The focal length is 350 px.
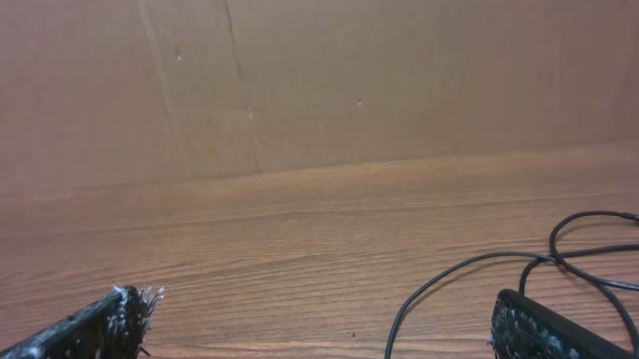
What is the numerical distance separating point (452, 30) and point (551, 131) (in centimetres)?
24.9

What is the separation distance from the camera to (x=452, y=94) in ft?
1.879

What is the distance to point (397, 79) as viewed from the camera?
569 mm

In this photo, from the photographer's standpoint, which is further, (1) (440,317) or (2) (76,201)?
(2) (76,201)

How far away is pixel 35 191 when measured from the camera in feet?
2.353

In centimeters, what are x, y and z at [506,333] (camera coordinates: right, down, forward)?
(4.8, 4.0, 8.9)

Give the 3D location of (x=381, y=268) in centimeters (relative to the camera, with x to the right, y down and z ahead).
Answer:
(6.8, 9.6, 37.6)

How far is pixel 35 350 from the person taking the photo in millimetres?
61

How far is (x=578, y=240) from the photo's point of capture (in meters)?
0.372

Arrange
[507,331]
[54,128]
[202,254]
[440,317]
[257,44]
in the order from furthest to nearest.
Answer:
[54,128]
[257,44]
[202,254]
[440,317]
[507,331]

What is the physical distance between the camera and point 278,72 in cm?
58.0

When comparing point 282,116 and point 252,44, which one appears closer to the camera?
point 252,44

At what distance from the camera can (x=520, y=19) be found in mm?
519

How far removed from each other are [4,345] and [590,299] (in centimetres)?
55.6

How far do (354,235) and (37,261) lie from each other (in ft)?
1.431

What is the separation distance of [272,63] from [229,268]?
0.338 metres

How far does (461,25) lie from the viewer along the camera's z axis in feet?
1.734

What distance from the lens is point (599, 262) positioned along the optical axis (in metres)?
0.338

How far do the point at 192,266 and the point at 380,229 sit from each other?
0.772ft

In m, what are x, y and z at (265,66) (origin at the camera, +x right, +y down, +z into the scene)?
(-0.089, -0.188, 0.577)

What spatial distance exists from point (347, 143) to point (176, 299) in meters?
0.374

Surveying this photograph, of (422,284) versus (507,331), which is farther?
(422,284)

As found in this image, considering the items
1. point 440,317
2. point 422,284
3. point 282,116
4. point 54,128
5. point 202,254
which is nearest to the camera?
point 440,317
